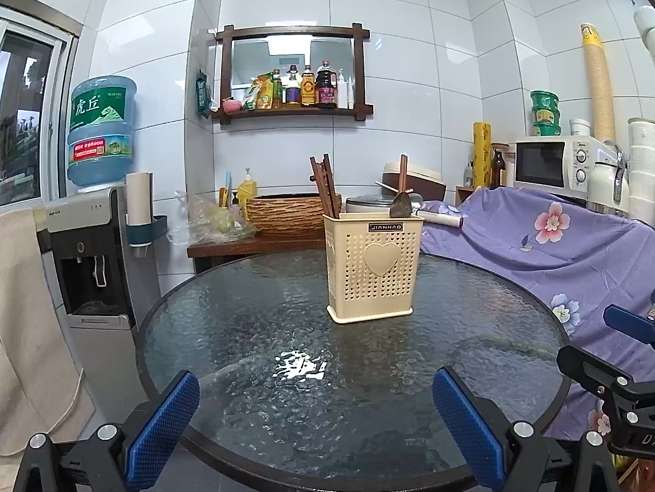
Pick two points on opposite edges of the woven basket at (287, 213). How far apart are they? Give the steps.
Actual size ≈ 14.3 cm
Opposite edges: (283, 194), (285, 233)
Apparent size = sqrt((285 - 283)^2 + (233 - 194)^2) = 39 px
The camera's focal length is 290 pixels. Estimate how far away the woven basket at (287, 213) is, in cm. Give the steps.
Depth = focal length * actual size / apparent size = 290 * 14.3 / 39 = 106.3 cm
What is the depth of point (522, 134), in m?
1.012
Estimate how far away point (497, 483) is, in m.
0.052
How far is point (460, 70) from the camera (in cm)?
118.5
